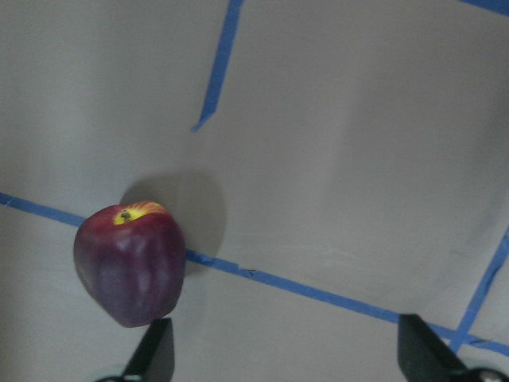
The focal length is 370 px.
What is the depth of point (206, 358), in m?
0.325
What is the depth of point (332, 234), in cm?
28.5
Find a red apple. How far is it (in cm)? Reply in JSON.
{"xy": [130, 247], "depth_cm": 23.7}
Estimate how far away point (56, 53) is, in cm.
26.5
